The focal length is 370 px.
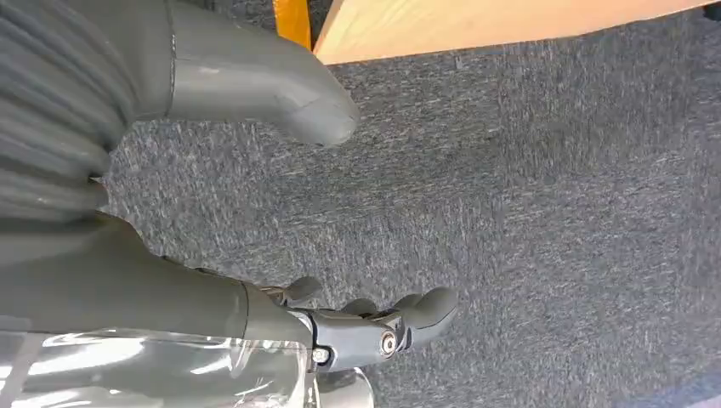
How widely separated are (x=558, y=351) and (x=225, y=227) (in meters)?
0.95

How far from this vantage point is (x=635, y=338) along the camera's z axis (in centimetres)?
107.2

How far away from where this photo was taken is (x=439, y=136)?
801 mm

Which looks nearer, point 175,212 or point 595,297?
point 175,212

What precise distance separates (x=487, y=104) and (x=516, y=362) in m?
0.70

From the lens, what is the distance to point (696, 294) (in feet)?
3.55

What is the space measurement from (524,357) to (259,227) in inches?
31.14

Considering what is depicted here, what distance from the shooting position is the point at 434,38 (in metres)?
0.56

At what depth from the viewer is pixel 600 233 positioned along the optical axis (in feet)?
3.13

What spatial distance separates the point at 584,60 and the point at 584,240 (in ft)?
1.45

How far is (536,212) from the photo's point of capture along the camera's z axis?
2.946ft

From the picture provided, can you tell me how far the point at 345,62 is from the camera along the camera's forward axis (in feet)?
2.35

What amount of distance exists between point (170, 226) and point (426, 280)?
1.891ft

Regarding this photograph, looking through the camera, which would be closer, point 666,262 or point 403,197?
point 403,197

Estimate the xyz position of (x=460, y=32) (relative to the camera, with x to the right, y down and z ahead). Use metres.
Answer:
(0.147, -0.257, 0.541)

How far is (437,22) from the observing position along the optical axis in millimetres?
429

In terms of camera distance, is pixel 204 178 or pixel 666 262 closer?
pixel 204 178

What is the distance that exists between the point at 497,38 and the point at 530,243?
0.50m

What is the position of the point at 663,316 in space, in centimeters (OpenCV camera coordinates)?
(89.4, 32.5, 107.5)

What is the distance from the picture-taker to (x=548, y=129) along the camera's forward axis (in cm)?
85.1

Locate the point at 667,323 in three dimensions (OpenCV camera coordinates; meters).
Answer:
(0.915, 0.348, 1.085)
